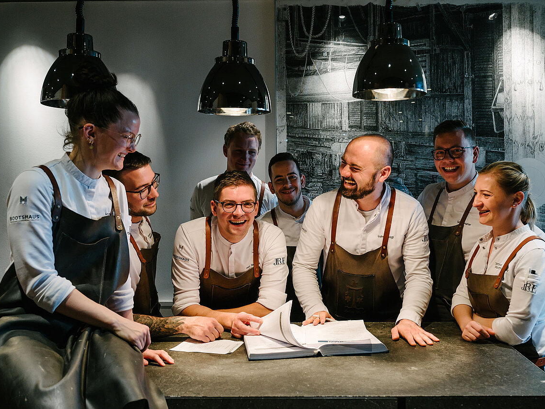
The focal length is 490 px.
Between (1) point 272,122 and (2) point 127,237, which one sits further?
(1) point 272,122

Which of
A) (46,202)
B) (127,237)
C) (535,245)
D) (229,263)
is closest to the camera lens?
(46,202)

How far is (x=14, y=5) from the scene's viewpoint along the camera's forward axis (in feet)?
13.0

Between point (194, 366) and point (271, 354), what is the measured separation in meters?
0.28

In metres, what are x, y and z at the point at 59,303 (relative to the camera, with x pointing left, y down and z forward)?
(0.62, 0.29, 1.41)

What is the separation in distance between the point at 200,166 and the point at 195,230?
148 centimetres

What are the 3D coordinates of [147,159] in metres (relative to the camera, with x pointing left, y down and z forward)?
(0.66, -0.24, 2.58)

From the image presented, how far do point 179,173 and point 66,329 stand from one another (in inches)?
104

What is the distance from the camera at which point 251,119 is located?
3.93 m

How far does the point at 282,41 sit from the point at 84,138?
2.60 m

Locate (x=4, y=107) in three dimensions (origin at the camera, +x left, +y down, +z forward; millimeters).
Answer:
(2194, -796, 3990)

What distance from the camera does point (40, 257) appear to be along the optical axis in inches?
55.0

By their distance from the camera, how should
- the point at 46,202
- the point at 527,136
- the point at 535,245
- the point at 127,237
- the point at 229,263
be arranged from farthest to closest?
the point at 527,136 > the point at 229,263 > the point at 535,245 > the point at 127,237 > the point at 46,202

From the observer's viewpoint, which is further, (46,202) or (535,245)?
(535,245)

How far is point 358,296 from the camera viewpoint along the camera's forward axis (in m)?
2.62

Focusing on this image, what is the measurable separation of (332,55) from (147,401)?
311 centimetres

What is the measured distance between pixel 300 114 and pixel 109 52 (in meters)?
1.64

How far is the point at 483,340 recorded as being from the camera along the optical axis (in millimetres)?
2032

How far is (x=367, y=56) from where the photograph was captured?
2.18m

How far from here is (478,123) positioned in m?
3.76

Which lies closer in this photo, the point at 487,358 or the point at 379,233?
the point at 487,358

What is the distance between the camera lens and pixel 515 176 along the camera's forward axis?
2.25 metres

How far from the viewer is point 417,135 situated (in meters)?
3.78
